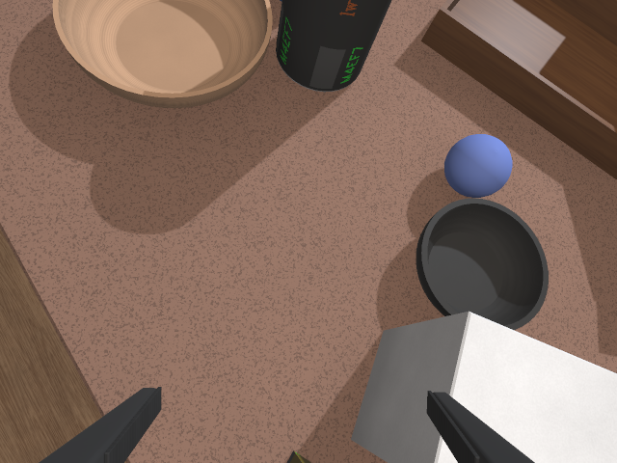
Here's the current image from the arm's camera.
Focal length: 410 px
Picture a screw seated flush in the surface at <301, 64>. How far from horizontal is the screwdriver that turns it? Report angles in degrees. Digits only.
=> 0
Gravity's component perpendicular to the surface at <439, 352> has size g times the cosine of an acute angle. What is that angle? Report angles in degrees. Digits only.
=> 90
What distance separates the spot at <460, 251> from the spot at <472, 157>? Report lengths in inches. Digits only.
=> 2.5
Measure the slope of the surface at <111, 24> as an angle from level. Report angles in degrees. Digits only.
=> 26
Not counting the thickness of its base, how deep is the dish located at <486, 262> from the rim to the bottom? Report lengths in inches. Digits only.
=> 0.9
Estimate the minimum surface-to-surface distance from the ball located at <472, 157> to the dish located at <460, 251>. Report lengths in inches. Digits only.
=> 0.2
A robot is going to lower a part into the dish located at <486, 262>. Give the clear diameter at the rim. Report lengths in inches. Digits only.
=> 3.1
